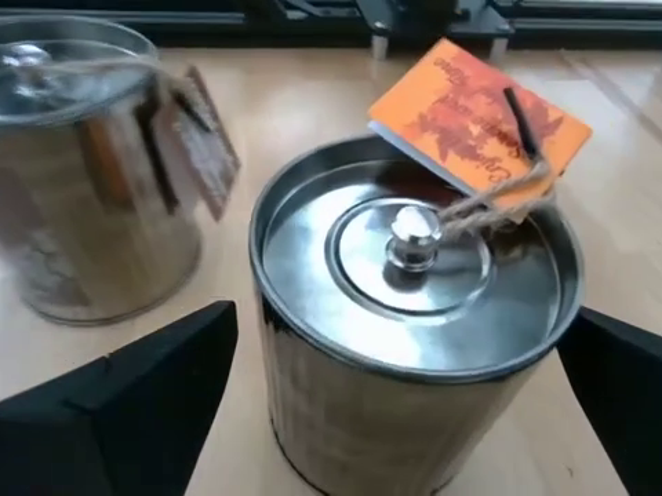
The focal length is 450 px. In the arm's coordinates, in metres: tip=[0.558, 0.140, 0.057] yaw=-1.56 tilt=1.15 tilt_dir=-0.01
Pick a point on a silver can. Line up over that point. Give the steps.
Silver can: pixel (40, 150)
Going straight down, the gripper lands at: (402, 321)
Gap right in the image: about -0.102 m
Gap up in the image: about 0.042 m
Image right, in the arm's axes = (cos(yaw), sin(yaw)) = (cos(-1.56), sin(-1.56)) = (0.011, -1.000)
Image up, in the arm's axes = (-sin(yaw), cos(yaw)) = (1.000, 0.011)
Move = gap right * image right + gap up * image up = -0.102 * (0.011, -1.000) + 0.042 * (1.000, 0.011) = (0.041, 0.102) m
Target = tip + move = (0.558, 0.140) + (0.041, 0.102) = (0.599, 0.242) m
Distance to move = sqrt(0.041^2 + 0.102^2) = 0.110 m
Lined up to begin with (within 0.02 m)? 0.110 >= 0.02, so no
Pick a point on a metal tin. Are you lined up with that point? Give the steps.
Metal tin: pixel (414, 318)
Going straight down, the gripper lands at: (402, 321)
Gap right in the image: about 0.000 m
Gap up in the image: about -0.011 m
Image right, in the arm's axes = (cos(yaw), sin(yaw)) = (cos(-1.56), sin(-1.56)) = (0.011, -1.000)
Image up, in the arm's axes = (-sin(yaw), cos(yaw)) = (1.000, 0.011)
Move = gap right * image right + gap up * image up = 0.000 * (0.011, -1.000) + (-0.011) * (1.000, 0.011) = (-0.011, 0.000) m
Target = tip + move = (0.558, 0.140) + (-0.011, 0.000) = (0.547, 0.140) m
Distance to move = sqrt((-0.011)^2 + 0.000^2) = 0.011 m
Lined up (within 0.02 m)? 0.011 < 0.02, so yes
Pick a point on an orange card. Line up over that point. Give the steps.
Orange card: pixel (442, 112)
Going straight down, the gripper lands at: (402, 321)
Gap right in the image: about 0.007 m
Gap up in the image: about 0.037 m
Image right, in the arm's axes = (cos(yaw), sin(yaw)) = (cos(-1.56), sin(-1.56)) = (0.011, -1.000)
Image up, in the arm's axes = (-sin(yaw), cos(yaw)) = (1.000, 0.011)
Move = gap right * image right + gap up * image up = 0.007 * (0.011, -1.000) + 0.037 * (1.000, 0.011) = (0.037, -0.007) m
Target = tip + move = (0.558, 0.140) + (0.037, -0.007) = (0.595, 0.133) m
Distance to move = sqrt(0.037^2 + (-0.007)^2) = 0.038 m
Lined up to begin with (within 0.02 m)? 0.038 >= 0.02, so no
